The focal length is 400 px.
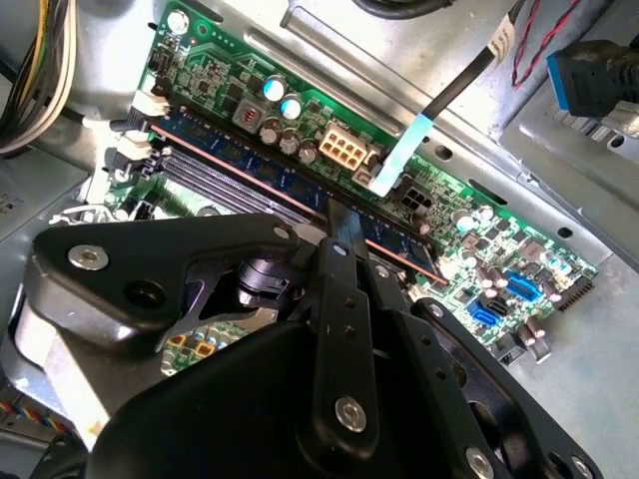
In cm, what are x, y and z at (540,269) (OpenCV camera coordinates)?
(12.0, 1.7, 21.2)

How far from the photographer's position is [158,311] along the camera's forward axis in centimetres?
7.0

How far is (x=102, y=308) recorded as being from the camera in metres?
0.065

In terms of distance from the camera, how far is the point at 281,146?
16.3cm

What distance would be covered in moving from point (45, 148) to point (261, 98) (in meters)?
0.110

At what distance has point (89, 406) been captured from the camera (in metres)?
0.061

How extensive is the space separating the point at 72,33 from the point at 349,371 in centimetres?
17.4

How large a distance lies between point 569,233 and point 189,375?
0.216 metres

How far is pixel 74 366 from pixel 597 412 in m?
0.222

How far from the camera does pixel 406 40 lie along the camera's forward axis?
168 millimetres

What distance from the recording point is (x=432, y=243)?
0.661ft

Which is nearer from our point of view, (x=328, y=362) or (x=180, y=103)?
(x=328, y=362)

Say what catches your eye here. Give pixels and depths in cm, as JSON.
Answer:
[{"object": "ram", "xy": [250, 164], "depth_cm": 15.6}]

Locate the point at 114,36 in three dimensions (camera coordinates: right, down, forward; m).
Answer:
(-0.085, -0.085, 0.163)

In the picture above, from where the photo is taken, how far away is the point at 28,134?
166mm

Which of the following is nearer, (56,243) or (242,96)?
(56,243)

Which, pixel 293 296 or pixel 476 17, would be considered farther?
pixel 476 17

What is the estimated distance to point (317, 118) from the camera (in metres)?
0.169
